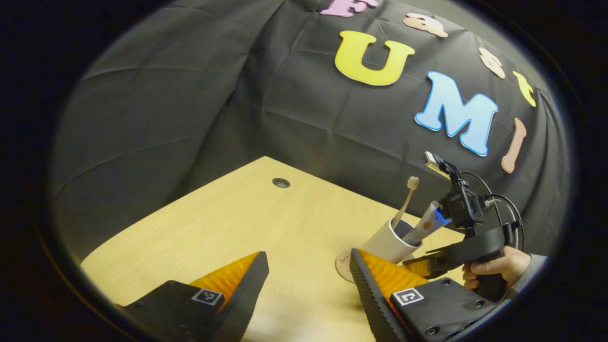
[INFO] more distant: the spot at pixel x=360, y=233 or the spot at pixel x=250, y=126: spot at pixel x=250, y=126
